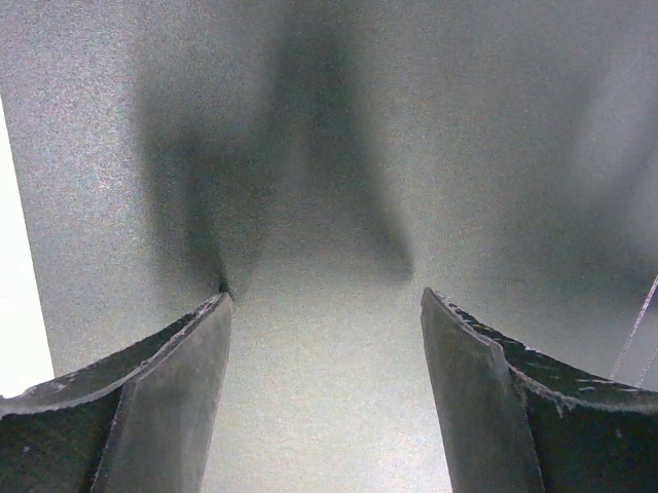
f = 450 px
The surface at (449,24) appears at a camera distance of 129 millimetres.
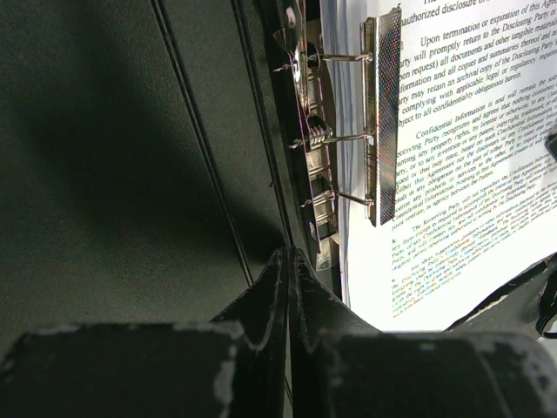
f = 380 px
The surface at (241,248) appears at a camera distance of 140 millimetres.
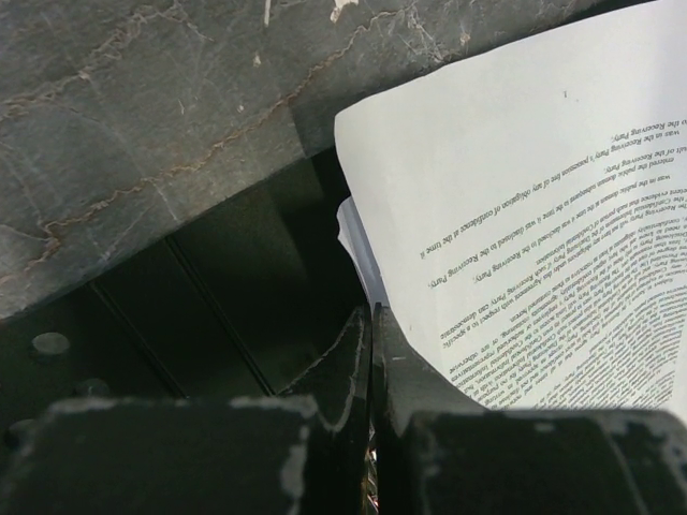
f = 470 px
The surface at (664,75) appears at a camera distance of 185 millimetres.
